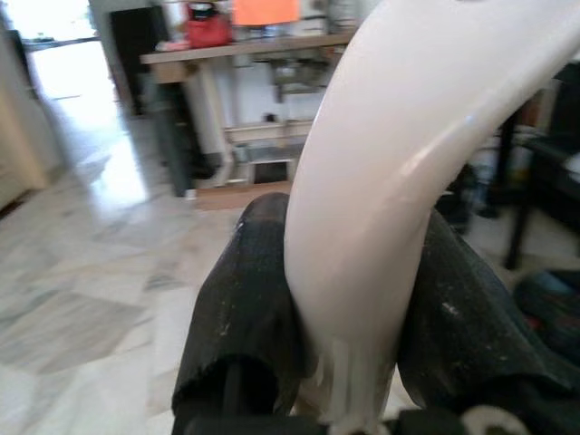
Q1. Compare the spot at pixel (443,57) with the spot at pixel (51,404): which one is closer to the camera?
A1. the spot at pixel (443,57)

Q2. Identify whichever of the spot at pixel (285,250) and the spot at pixel (71,375) lies farther from the camera.
A2. the spot at pixel (71,375)

Q3. Is the separation between the spot at pixel (333,332) and the camera under 40 millimetres? Answer yes or no.
A3. no

Q4. Tell me the distance from the camera to the spot at pixel (407,343). Don't use digits.
A4. sixty-eight millimetres

Q5. Find the depth of the spot at pixel (464,412). Don't use digits.
A5. seventy-one millimetres

Q6. Quick check: how far is the spot at pixel (443,57) from the spot at pixel (285,250)? Don't use digits.
A6. forty-six millimetres

